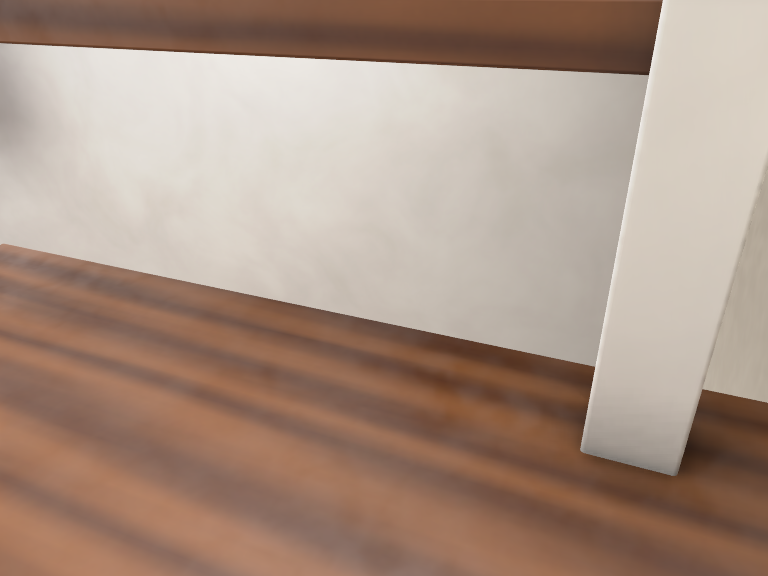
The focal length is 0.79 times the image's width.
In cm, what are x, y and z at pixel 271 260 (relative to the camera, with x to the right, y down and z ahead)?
(-38.6, -9.4, 210.5)

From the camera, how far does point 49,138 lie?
7.402 feet

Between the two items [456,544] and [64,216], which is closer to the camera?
[456,544]

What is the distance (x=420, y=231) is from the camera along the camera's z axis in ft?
6.00

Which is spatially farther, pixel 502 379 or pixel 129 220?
pixel 129 220

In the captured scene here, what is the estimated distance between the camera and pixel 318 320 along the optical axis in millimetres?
374

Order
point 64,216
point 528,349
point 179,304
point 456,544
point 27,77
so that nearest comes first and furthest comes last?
point 456,544 → point 179,304 → point 528,349 → point 27,77 → point 64,216

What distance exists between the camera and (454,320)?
1924mm

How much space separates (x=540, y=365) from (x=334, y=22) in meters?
0.20

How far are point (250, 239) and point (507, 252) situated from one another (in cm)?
88.5

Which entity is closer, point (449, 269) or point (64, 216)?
point (449, 269)

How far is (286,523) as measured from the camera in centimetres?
24.1

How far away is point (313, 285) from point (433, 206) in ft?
1.78

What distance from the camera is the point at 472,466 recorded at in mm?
266

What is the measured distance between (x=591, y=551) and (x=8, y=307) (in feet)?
1.21

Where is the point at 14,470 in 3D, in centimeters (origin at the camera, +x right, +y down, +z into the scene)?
(-16.2, 8.0, 26.8)

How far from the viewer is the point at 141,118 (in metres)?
2.05

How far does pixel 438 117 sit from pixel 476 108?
10.8 centimetres

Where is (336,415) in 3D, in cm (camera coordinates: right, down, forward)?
(-2.3, 6.2, 29.7)

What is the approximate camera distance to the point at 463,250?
1800mm

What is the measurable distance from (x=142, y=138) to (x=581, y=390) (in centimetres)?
207.5

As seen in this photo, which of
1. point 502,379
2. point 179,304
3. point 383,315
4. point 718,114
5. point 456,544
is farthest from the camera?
point 383,315

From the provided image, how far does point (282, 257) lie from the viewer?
2080 mm
